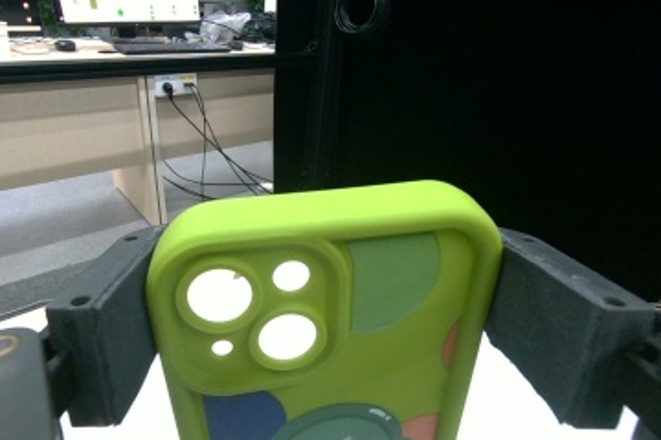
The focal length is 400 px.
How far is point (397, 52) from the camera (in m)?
1.162
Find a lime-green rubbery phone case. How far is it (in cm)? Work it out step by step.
Location: (320, 288)
Endpoints: (149, 310), (487, 310)
Size in the image = 487 - 149 = 338 px
Actual size ~ 7.5 cm
Depth = focal length * actual size / size in the image = 400 * 7.5 / 338 = 8.9 cm
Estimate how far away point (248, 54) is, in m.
1.188
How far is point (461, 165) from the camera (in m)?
1.115
